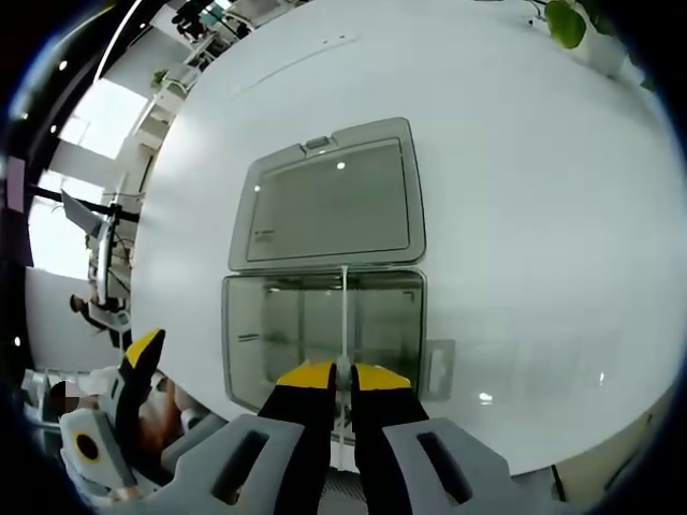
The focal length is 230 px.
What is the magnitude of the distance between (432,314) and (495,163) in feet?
0.433

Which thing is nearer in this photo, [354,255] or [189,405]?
[354,255]

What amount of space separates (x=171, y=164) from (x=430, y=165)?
0.614 m

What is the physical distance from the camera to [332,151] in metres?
0.173

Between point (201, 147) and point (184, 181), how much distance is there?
78 mm

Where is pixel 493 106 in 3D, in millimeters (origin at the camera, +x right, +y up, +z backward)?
(142, 148, -143)

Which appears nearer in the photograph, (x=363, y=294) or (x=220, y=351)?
(x=363, y=294)

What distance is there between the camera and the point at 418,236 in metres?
0.125

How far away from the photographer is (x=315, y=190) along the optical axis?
0.571ft

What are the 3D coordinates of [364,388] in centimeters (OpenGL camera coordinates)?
(0.8, -5.1, -8.1)

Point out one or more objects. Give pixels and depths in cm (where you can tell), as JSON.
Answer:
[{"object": "divider", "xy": [344, 318]}, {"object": "tray", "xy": [249, 336], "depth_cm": 19.4}]

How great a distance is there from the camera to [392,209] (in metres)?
0.142

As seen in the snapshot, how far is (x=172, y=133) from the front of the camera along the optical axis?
518mm

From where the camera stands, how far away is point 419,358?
10.8 centimetres

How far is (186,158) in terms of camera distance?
14.85 inches

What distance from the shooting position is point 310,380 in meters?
0.086

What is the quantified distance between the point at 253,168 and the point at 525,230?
250 mm
